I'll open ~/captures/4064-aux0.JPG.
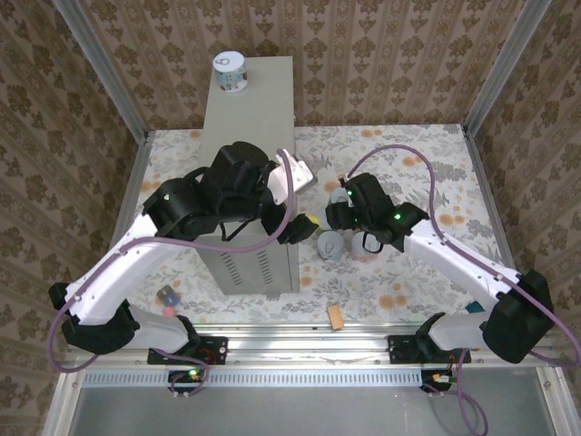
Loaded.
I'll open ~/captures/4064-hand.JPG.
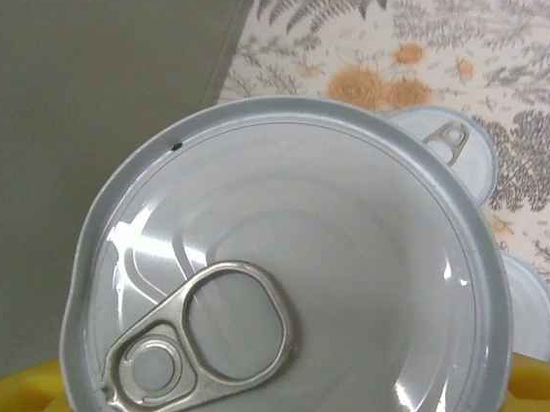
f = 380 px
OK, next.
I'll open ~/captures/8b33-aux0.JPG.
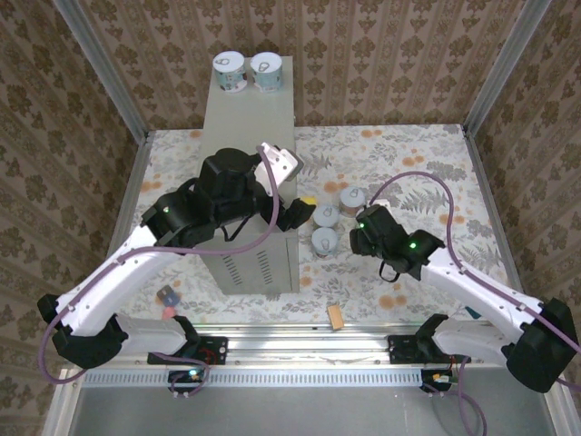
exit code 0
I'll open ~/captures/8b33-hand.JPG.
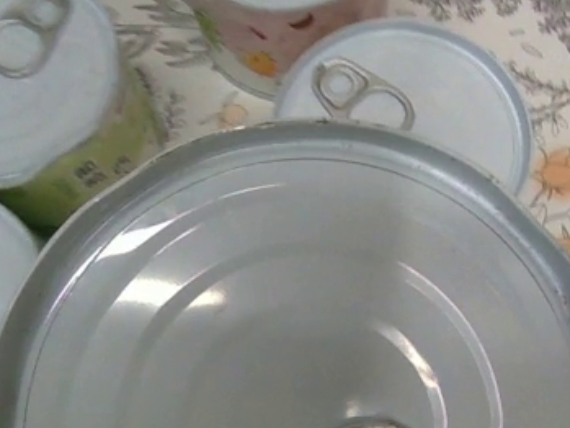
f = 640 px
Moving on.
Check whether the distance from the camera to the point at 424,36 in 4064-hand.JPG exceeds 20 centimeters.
yes
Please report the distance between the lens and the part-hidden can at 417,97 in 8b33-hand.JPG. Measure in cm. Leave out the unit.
18.7
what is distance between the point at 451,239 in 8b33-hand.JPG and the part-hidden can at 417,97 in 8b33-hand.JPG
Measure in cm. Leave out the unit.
11.8
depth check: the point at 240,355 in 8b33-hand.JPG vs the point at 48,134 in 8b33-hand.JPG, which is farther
point at 48,134 in 8b33-hand.JPG
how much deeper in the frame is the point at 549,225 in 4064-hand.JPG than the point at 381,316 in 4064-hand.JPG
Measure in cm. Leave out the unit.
19.6
